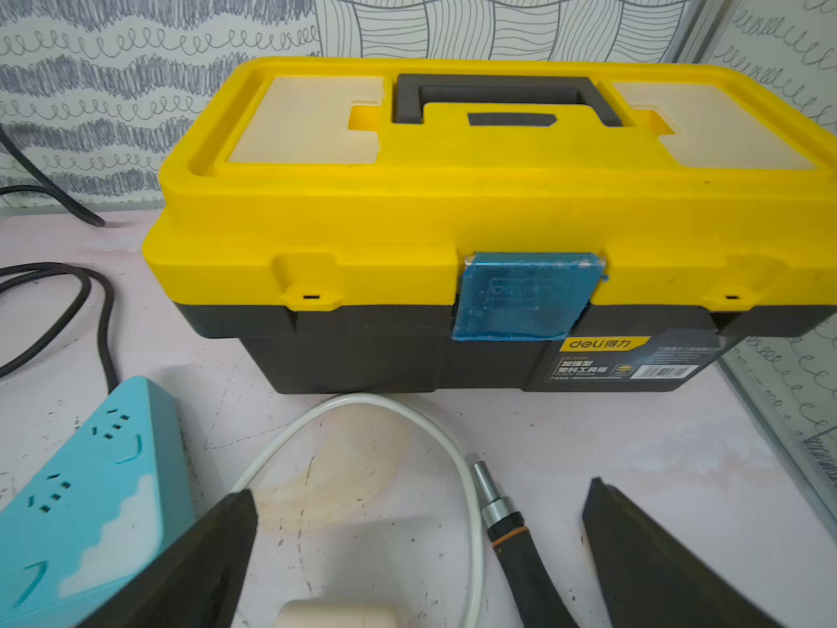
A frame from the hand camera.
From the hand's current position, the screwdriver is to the right.
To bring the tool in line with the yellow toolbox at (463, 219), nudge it right.
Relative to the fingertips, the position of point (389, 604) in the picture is lower.
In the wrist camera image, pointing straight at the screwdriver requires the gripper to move down.
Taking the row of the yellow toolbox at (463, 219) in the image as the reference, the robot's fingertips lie below it.
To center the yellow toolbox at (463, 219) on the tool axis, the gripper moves 0.8 in to the right and 2.0 in up.
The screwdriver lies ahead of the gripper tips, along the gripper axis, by 2.8 in.
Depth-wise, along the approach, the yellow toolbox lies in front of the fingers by 3.5 in.
